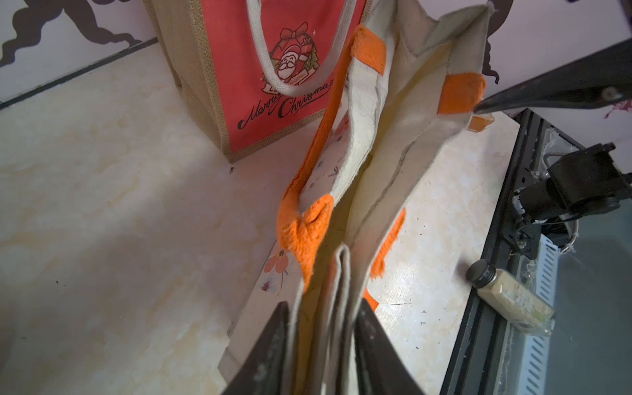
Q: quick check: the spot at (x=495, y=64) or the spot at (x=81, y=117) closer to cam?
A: The spot at (x=81, y=117)
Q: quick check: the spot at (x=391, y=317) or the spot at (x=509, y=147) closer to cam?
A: The spot at (x=391, y=317)
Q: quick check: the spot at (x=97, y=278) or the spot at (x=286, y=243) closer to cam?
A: The spot at (x=286, y=243)
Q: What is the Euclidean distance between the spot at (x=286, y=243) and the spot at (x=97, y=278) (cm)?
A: 30.9 centimetres
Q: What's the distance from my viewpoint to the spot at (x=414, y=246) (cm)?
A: 36.6 centimetres
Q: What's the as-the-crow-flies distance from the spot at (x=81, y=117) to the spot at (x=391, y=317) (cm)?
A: 53.9 centimetres
